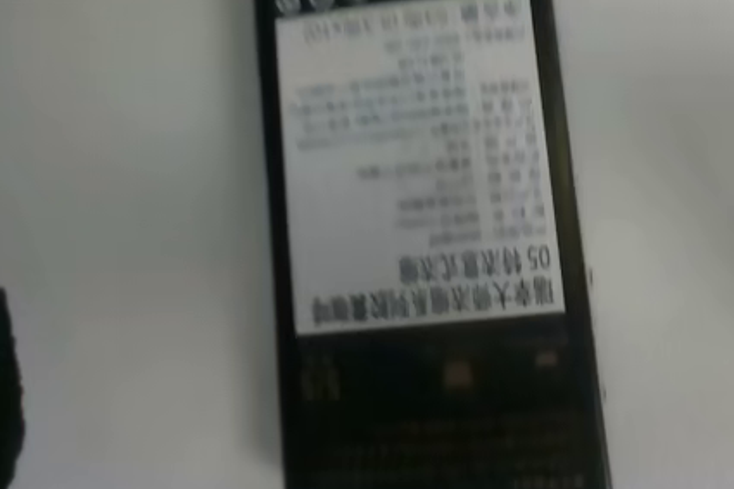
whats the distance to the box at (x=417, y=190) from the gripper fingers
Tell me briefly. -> Around 9.8 centimetres, I'd say.
